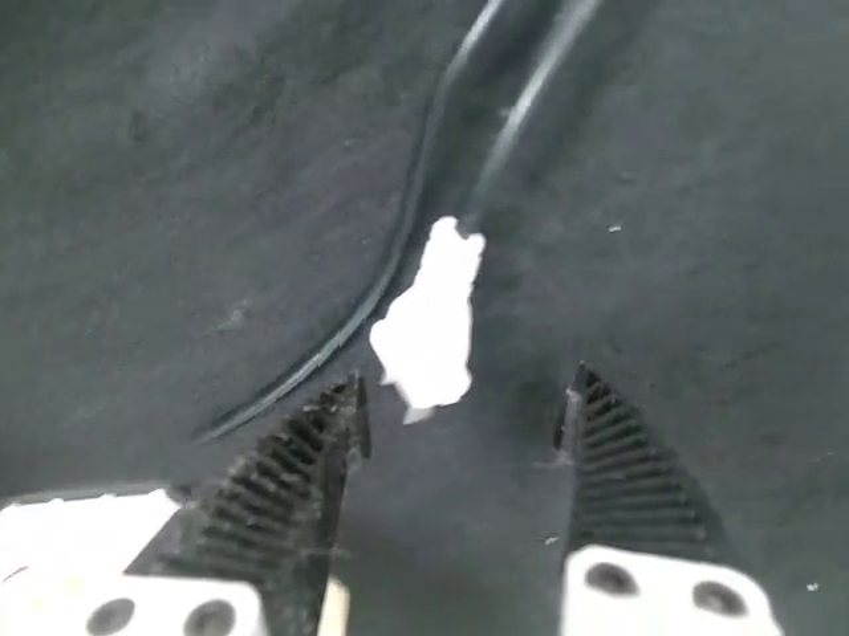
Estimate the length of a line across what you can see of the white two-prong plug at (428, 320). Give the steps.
Actual size ≈ 2.1 cm
Endpoints: (384, 315), (471, 325)
Size in the image = sqrt((471 - 384)^2 + (325 - 315)^2) = 88 px
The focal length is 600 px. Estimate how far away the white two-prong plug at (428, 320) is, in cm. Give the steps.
Distance from the camera = focal length * actual size / size in the image = 600 * 2.1 / 88 = 14.3 cm
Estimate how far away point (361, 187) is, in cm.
12.7
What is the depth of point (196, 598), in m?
0.07
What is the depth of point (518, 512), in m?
0.17
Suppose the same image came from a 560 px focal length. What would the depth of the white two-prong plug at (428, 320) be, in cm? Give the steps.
Distance from the camera = focal length * actual size / size in the image = 560 * 2.1 / 88 = 13.4 cm
